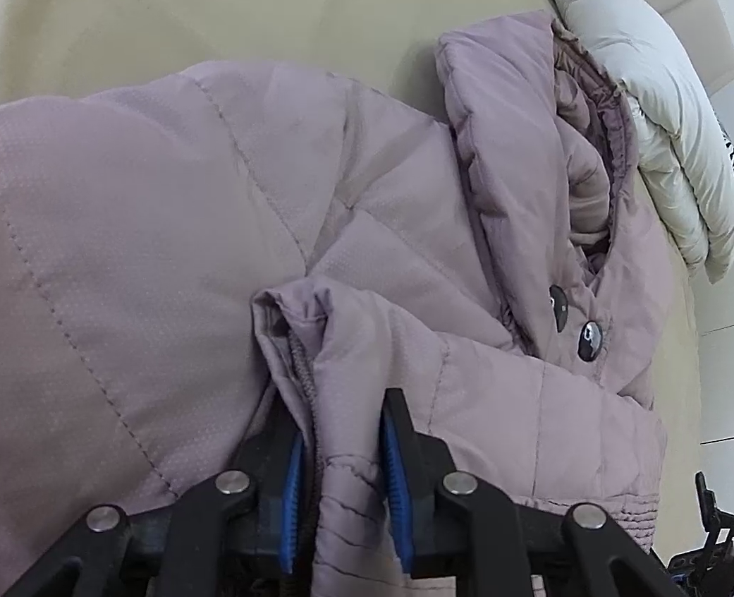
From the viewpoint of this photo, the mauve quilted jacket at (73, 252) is 0.075 metres away.
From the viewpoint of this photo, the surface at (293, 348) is 0.104 metres away.
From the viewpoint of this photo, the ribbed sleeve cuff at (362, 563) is 0.088 metres away.
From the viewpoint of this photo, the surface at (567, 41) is 0.303 metres away.
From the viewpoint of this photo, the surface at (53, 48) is 0.092 metres away.
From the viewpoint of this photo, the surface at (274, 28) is 0.164 metres away.
